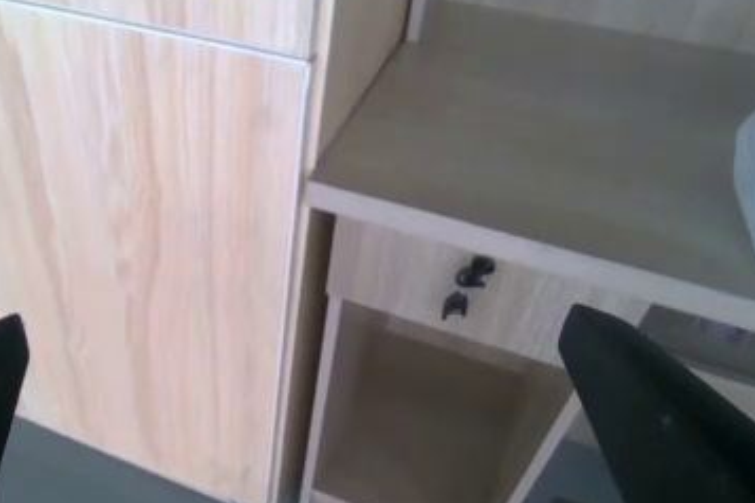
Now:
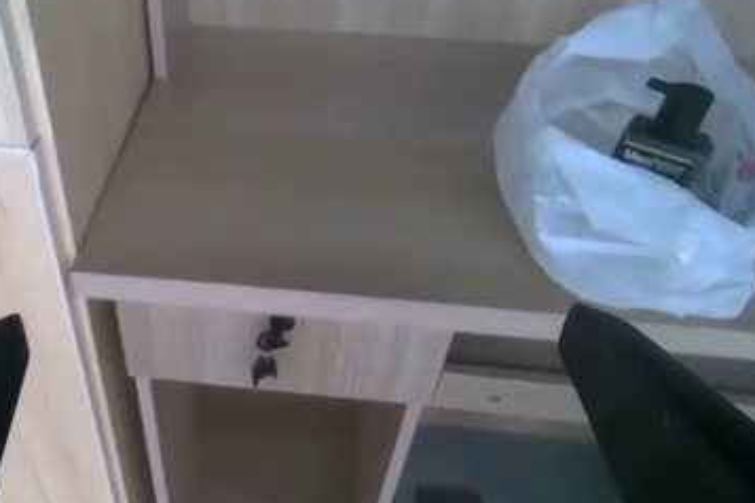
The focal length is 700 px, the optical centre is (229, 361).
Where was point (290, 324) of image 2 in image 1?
[491, 268]
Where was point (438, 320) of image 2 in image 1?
[639, 288]
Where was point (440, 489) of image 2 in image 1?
out of view
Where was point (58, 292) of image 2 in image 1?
[291, 198]
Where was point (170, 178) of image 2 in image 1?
[406, 124]
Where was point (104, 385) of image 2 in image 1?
[301, 299]
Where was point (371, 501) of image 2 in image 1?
[514, 481]
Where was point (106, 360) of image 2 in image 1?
[309, 277]
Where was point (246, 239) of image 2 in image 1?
[468, 185]
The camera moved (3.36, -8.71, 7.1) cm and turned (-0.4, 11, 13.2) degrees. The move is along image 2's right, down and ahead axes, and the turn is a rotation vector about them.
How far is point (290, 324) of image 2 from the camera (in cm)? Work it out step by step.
In image 1: (491, 268)
Lens distortion: small
Without the rotation = (491, 268) rotated by (0.4, -11, -13.2) degrees = (321, 228)
Disparity in y = 228 - 324 = -96 px
Pixels from centre = 228 - 361 = -133 px
Depth = (focal length * move down - pixels from centre * move ahead) / disparity = (700 * (-8.71) - (-133) * 7.1) / (-96) = (-6097 - (-944.3)) / (-96) = -5152.7 / (-96) = 53.7 cm
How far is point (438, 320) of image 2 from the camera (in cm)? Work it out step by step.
In image 1: (639, 288)
Lens distortion: small
Without the rotation = (639, 288) rotated by (0.4, -11, -13.2) degrees = (451, 220)
Disparity in y = 220 - 320 = -100 px
Pixels from centre = 220 - 361 = -141 px
Depth = (focal length * move down - pixels from centre * move ahead) / disparity = (700 * (-8.71) - (-141) * 7.1) / (-100) = (-6097 - (-1001.1)) / (-100) = -5095.9 / (-100) = 51.0 cm
